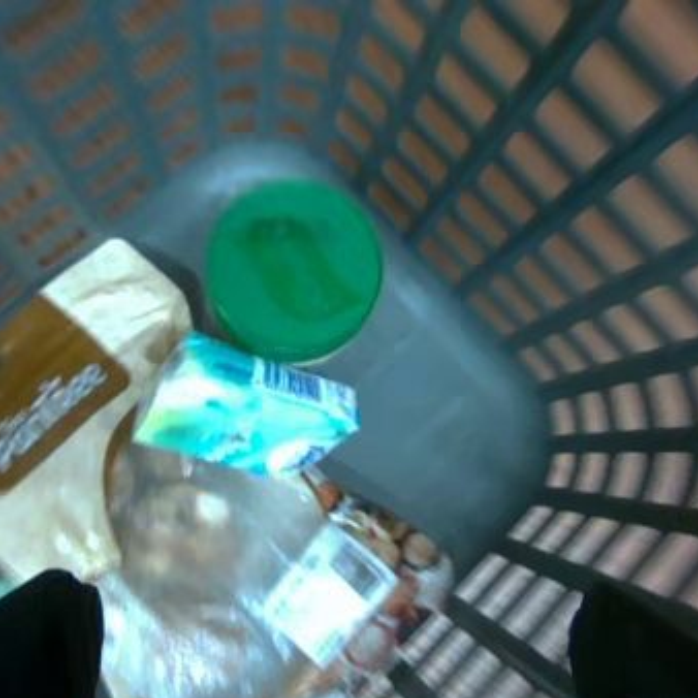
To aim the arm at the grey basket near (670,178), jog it 10.1 cm right and 3.7 cm up.
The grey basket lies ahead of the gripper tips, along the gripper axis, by 13.2 cm.
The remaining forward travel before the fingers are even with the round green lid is 17.3 cm.
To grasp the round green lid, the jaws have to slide left.
